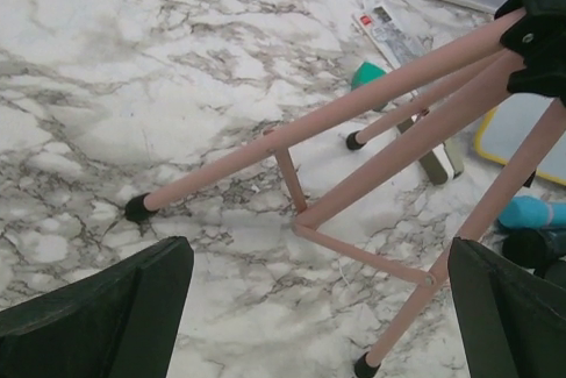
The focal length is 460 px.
- Which half of the photo should I crop off to keep the pink leg at [484, 92], right or left?
- Left.
- If you push the pink leg at [484, 92] sideways from its left side, as seen from the camera, does it move away from the gripper or toward the gripper?
- Away from the gripper.
